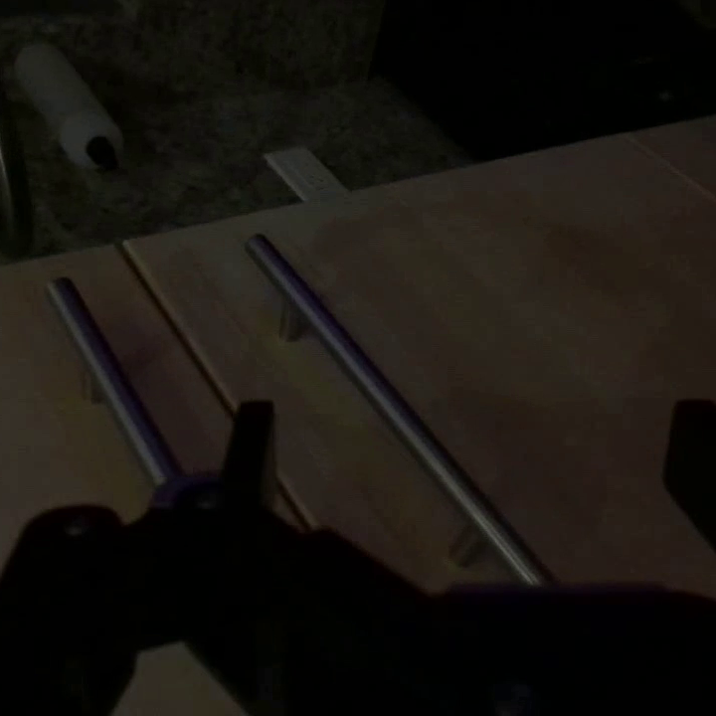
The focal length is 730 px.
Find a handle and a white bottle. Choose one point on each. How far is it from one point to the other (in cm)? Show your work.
Handle: pixel (302, 301), depth ≈ 31.1 cm
White bottle: pixel (90, 137), depth ≈ 77.0 cm
Difference across the image ≈ 32.4 cm
Depth difference = 77.0 − 31.1 = 45.9 cm
Distance = √(difference across the image² + depth difference²) = √(32.4² + 45.9²) = 56.2 cm
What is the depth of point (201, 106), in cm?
100.7
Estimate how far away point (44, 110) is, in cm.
80.1
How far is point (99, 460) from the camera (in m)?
0.271
